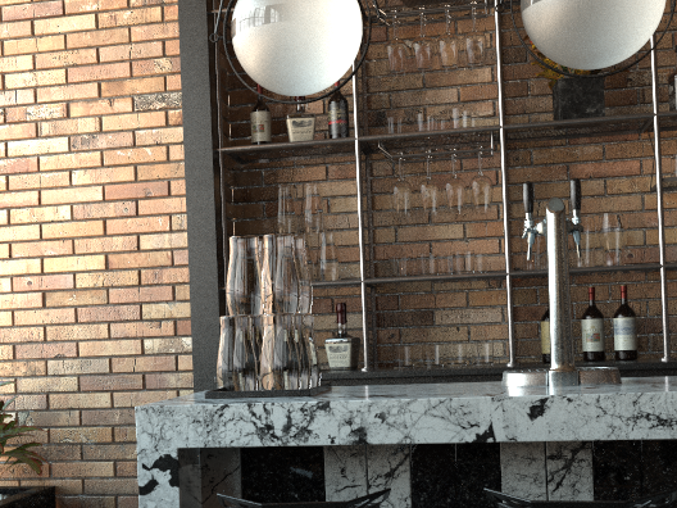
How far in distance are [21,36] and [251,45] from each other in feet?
7.40

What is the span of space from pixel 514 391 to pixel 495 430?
19 cm

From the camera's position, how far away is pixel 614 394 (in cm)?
251

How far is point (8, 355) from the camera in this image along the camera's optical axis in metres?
4.71

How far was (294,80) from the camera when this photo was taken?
292 centimetres

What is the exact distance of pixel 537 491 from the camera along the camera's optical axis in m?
2.71

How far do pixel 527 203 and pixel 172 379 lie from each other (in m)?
2.07

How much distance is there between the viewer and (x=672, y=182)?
4695 mm

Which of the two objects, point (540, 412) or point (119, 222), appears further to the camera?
point (119, 222)

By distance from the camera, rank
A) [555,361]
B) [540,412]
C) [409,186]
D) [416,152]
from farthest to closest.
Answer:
[416,152] → [409,186] → [555,361] → [540,412]

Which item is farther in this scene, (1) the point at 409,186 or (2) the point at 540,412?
(1) the point at 409,186

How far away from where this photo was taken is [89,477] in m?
4.66

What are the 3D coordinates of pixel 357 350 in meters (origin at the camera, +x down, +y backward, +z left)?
(0.40, -4.71, -0.08)

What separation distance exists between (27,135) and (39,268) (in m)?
0.57

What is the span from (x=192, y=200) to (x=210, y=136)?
27cm

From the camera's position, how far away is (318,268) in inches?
186

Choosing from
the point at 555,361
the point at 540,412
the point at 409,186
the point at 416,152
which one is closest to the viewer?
the point at 540,412

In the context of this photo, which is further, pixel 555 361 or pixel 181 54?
pixel 181 54

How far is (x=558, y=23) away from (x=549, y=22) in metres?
0.03

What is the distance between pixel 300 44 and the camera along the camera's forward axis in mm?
2850

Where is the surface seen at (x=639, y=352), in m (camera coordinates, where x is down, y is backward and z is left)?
(0.41, -4.80, -1.22)

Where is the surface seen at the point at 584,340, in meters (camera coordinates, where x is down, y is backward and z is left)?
(0.35, -4.63, -0.97)

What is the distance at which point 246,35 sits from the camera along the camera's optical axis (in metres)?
2.89
